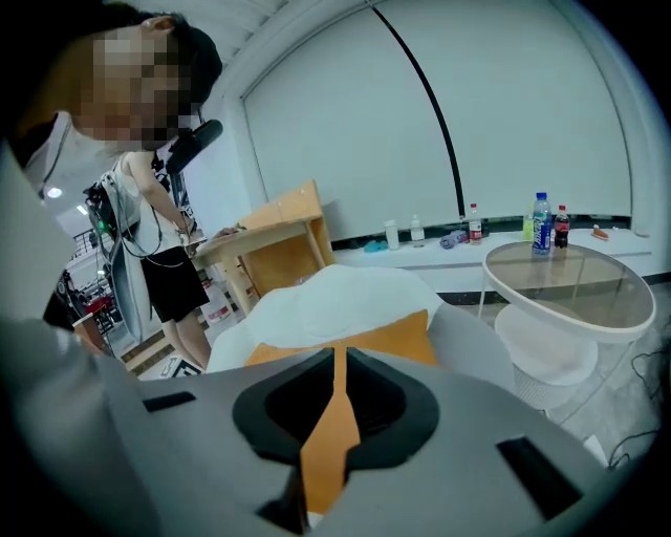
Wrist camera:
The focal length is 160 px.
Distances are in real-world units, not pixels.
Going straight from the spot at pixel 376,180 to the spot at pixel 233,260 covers forty inches.
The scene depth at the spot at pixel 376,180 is forty inches.
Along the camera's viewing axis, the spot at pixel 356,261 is forty-four inches out.
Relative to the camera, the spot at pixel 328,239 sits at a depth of forty-five inches.
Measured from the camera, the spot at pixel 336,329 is nineteen inches away.
